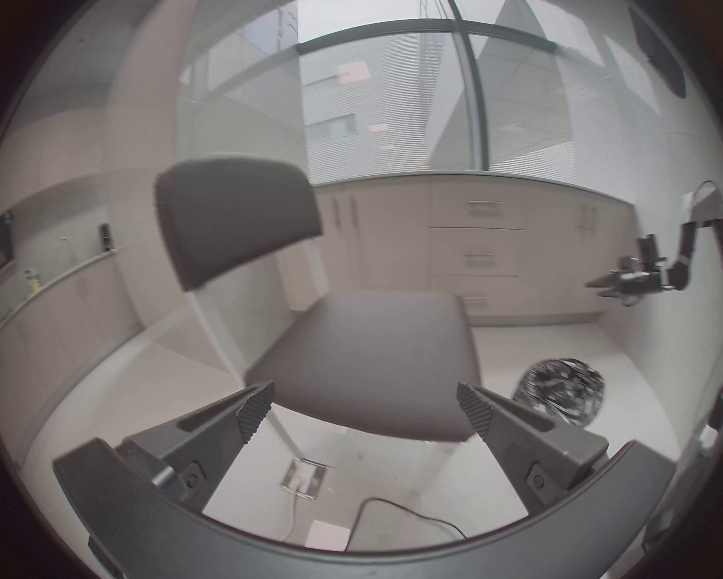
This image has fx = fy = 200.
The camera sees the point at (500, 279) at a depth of 82.7 cm.
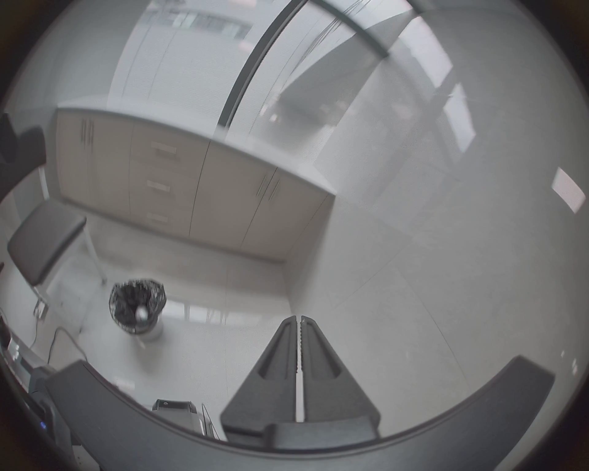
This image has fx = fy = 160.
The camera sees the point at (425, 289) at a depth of 43.3 cm.
